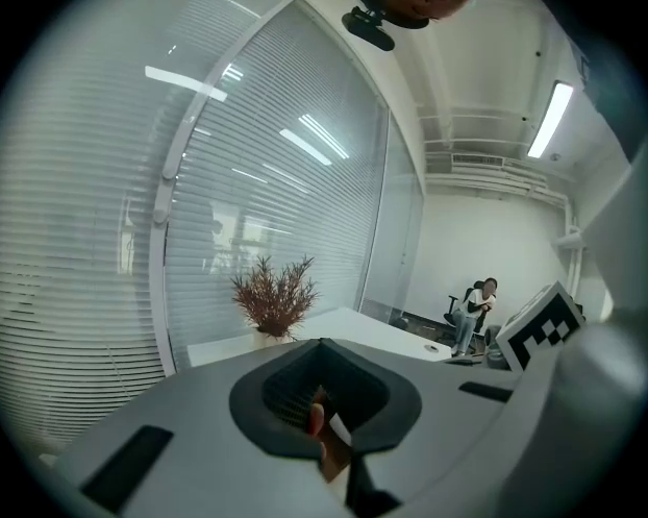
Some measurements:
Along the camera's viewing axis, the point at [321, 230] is 67.6 centimetres out.
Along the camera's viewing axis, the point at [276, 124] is 41.6 centimetres out.
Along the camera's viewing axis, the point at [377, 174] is 99.7 centimetres out.
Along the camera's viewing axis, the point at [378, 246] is 116.2 centimetres out.
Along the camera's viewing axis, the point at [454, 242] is 231.8 centimetres out.
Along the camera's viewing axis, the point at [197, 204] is 31.7 centimetres out.
